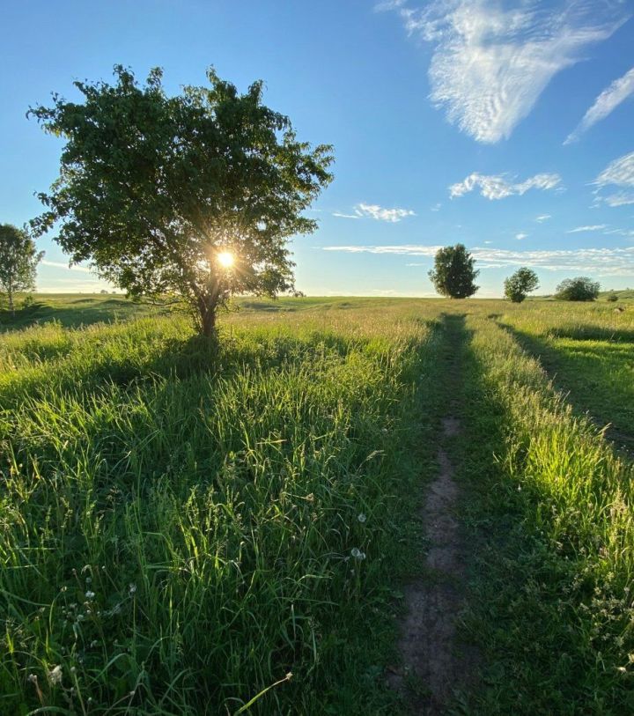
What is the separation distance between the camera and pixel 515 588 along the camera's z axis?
300 cm

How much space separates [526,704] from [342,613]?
4.24 ft

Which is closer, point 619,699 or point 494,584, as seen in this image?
point 619,699

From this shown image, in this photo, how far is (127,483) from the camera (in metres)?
3.97

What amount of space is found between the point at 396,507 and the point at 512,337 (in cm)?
1362

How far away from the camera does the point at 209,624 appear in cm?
231

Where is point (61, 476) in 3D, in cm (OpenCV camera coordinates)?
(-260, 121, 344)

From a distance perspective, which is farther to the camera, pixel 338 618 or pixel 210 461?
pixel 210 461

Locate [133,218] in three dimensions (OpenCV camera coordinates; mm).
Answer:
(-4061, -3077, 7492)

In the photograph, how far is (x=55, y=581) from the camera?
2.50 metres

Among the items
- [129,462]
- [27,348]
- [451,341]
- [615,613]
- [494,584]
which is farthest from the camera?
[451,341]

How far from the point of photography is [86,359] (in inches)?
299

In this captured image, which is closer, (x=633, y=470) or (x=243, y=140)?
(x=633, y=470)

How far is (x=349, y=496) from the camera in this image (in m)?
3.75

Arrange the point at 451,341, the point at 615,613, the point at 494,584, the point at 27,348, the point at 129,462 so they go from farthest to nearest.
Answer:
1. the point at 451,341
2. the point at 27,348
3. the point at 129,462
4. the point at 494,584
5. the point at 615,613

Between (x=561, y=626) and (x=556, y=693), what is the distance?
46 cm

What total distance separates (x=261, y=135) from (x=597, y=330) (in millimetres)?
17882

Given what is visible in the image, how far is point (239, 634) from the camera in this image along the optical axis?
230cm

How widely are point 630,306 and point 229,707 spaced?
1497 inches

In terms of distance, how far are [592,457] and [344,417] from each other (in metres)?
3.10

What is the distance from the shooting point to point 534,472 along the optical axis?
4.27 metres

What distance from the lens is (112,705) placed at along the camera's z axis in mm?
1815

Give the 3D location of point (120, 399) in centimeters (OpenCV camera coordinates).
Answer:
(-317, 67, 545)
